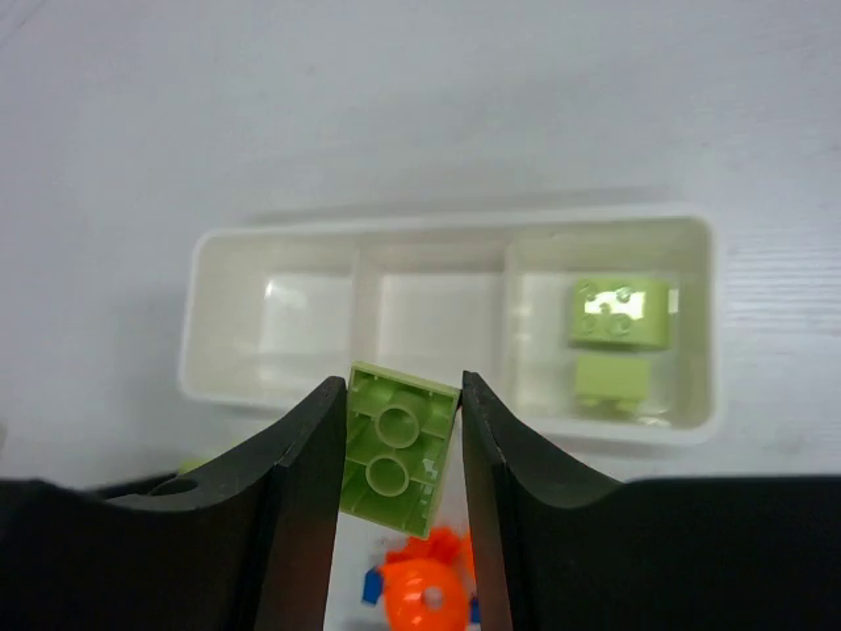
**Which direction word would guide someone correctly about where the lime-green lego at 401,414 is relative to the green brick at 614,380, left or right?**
Left

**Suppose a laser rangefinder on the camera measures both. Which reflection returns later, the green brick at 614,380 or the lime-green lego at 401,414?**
The green brick

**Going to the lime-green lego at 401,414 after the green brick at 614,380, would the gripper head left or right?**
Left

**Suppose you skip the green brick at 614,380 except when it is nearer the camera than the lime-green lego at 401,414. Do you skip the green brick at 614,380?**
Yes

